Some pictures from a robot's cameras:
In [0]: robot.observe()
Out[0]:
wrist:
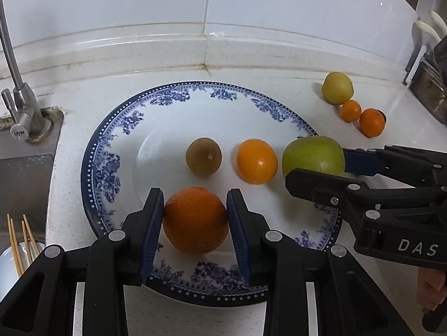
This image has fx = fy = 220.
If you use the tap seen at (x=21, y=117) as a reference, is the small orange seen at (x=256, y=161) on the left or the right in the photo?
right
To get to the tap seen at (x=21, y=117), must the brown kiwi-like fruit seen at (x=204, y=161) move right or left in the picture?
left
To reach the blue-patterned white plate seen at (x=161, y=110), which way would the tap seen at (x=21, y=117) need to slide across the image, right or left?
right
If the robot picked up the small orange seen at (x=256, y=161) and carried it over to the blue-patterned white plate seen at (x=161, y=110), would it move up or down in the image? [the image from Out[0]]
up
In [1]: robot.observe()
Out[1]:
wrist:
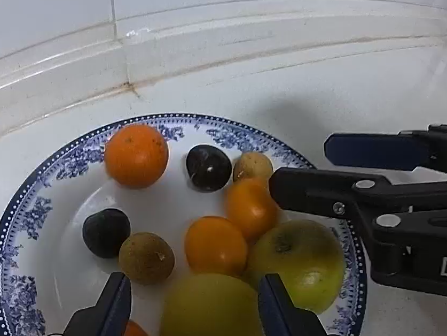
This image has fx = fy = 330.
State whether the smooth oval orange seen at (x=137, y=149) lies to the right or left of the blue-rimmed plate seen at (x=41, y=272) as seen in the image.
right
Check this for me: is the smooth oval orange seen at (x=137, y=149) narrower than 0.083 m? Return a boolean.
true
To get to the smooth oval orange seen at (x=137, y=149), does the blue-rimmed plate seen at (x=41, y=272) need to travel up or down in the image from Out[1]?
up
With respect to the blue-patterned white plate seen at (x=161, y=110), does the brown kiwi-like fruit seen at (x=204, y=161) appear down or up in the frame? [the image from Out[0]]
down
